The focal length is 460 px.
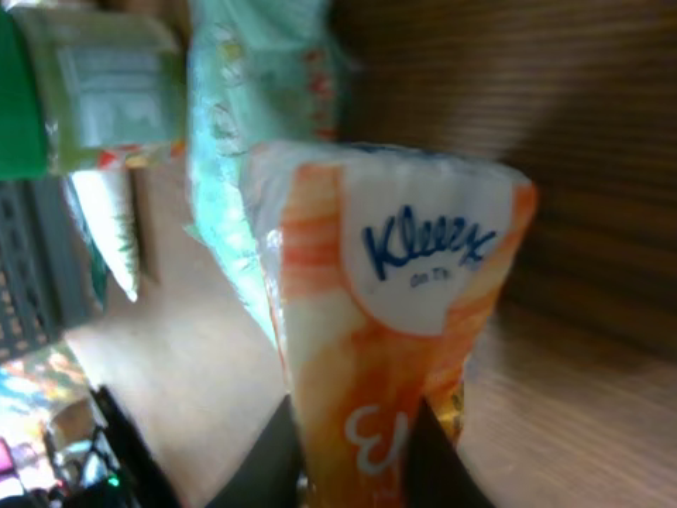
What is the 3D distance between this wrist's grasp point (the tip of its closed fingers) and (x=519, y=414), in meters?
0.046

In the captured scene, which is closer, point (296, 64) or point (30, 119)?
point (296, 64)

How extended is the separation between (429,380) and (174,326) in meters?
0.270

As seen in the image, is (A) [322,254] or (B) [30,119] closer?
(A) [322,254]

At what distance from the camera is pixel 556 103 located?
89 mm

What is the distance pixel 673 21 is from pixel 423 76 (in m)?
0.052

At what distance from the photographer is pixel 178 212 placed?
10.32 inches

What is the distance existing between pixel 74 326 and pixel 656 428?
66.4 centimetres

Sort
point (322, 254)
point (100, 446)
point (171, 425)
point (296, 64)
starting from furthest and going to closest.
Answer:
1. point (100, 446)
2. point (171, 425)
3. point (296, 64)
4. point (322, 254)

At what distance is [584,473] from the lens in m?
0.101

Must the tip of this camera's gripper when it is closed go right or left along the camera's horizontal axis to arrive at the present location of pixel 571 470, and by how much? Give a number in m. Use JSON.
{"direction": "right", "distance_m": 0.052}

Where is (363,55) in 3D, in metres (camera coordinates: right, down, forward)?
(0.007, -0.055, 0.126)

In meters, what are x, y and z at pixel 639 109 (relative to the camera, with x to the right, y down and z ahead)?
(0.052, -0.025, 0.078)

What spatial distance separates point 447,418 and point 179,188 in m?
0.210

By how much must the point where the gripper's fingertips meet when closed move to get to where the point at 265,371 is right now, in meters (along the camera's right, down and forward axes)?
(-0.036, 0.021, 0.123)

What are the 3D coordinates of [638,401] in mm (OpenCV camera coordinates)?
(59, 29, 89)

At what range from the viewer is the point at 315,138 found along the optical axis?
5.14 inches

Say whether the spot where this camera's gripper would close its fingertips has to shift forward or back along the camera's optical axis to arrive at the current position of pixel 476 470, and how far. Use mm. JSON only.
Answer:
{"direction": "forward", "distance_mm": 31}

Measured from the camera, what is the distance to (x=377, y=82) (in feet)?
0.406

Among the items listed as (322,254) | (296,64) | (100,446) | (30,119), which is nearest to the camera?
(322,254)

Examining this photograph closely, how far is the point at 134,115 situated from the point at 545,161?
166mm

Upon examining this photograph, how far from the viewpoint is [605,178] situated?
0.278ft

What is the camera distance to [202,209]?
0.158 m

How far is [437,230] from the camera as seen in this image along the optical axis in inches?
2.70

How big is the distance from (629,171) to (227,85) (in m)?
0.104

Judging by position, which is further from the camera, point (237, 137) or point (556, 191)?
point (237, 137)

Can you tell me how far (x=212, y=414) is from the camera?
29.3 cm
